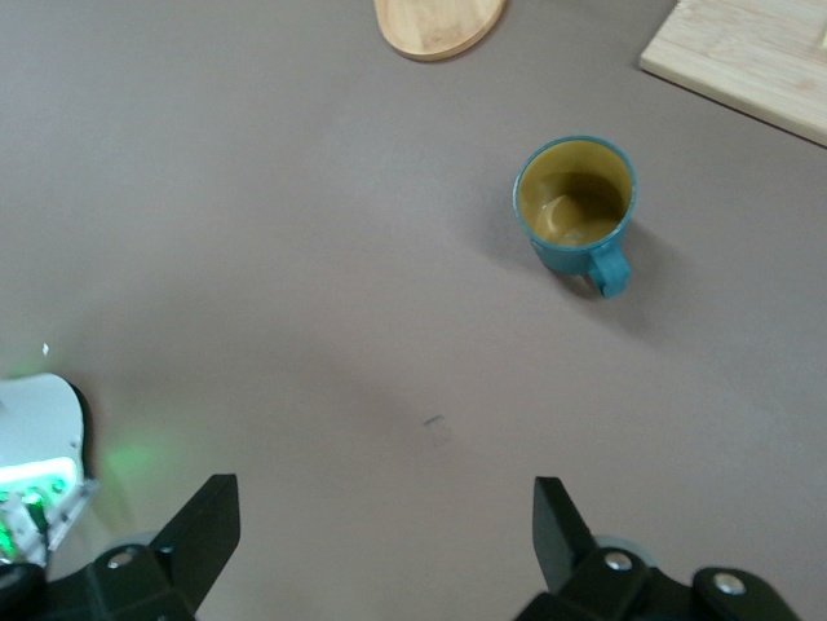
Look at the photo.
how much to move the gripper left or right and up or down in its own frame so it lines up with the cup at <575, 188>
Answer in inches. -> Right 5.6 inches; up 5.8 inches
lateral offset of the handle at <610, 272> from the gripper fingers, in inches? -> Right 5.6 inches
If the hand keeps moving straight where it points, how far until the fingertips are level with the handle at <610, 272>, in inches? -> 7.3 inches
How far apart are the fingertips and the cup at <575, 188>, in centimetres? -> 34.0 centimetres
